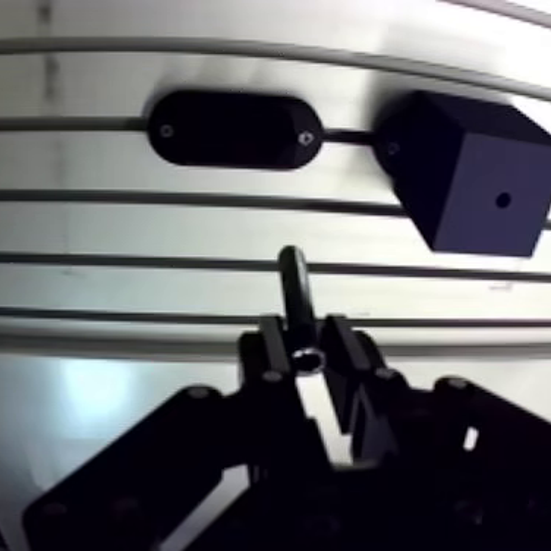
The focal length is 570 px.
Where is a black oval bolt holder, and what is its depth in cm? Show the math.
Location: (232, 129)
Opposite edges: (145, 124), (325, 133)
Apparent size = sqrt((325 - 145)^2 + (133 - 124)^2) = 180 px
Actual size ≈ 10.6 cm
Distance = focal length * actual size / apparent size = 570 * 10.6 / 180 = 33.6 cm
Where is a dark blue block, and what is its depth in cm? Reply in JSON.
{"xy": [478, 167], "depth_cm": 26.9}
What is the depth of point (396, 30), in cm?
29.1
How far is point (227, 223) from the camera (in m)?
0.369
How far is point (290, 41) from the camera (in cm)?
29.7
